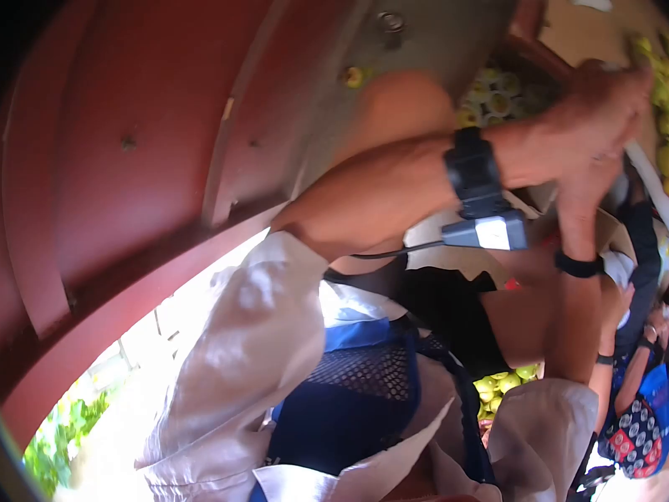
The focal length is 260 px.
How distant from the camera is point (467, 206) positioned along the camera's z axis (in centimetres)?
16.9

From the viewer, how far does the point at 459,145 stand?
0.145m

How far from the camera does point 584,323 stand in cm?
18.0

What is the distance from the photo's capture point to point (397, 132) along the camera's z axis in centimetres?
20.3

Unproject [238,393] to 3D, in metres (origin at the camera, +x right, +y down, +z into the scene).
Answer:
(-0.068, 0.095, 0.146)

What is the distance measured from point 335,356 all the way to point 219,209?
0.287 metres

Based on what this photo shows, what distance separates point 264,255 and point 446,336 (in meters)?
0.500

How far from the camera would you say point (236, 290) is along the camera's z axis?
0.645 feet

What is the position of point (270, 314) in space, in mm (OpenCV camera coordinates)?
(-47, 45, 177)

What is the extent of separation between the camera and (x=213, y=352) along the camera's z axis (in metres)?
0.155

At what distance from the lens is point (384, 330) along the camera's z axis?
0.906ft

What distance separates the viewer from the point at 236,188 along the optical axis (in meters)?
0.414

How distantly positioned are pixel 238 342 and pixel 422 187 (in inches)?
6.67

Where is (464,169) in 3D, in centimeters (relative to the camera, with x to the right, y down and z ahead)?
(8.3, -5.4, 14.5)

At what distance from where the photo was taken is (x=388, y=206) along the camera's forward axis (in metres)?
0.186
